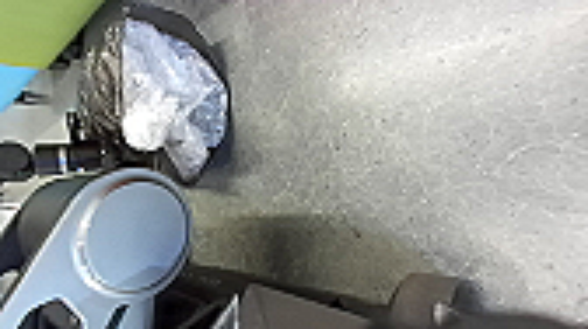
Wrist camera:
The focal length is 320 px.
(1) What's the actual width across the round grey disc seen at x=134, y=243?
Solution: Approx. 95 mm.
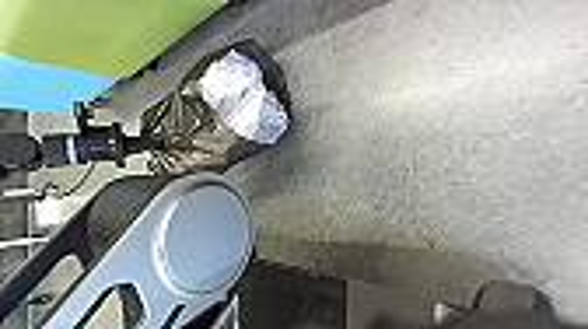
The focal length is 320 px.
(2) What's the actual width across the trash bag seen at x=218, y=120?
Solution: Approx. 269 mm.
